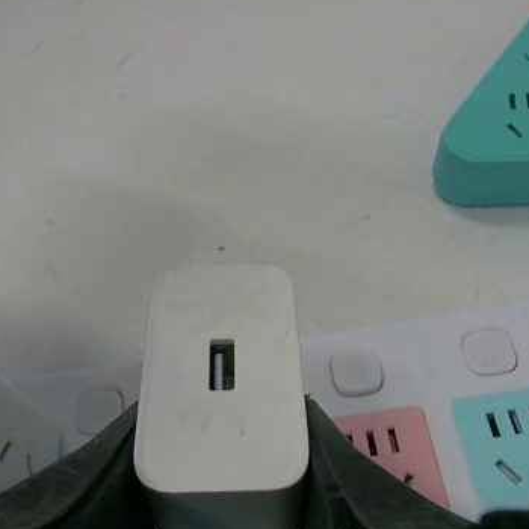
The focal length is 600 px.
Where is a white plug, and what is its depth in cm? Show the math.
Location: (222, 430)
Edge pixels: (136, 424), (306, 424)
Span in pixels = 306 - 136 = 170 px
Actual span ≈ 3.1 cm
Distance from the camera = focal length * actual span / span in pixels = 600 * 3.1 / 170 = 10.9 cm
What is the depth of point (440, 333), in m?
0.191
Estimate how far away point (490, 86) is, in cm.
23.8
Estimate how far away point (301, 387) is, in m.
0.114
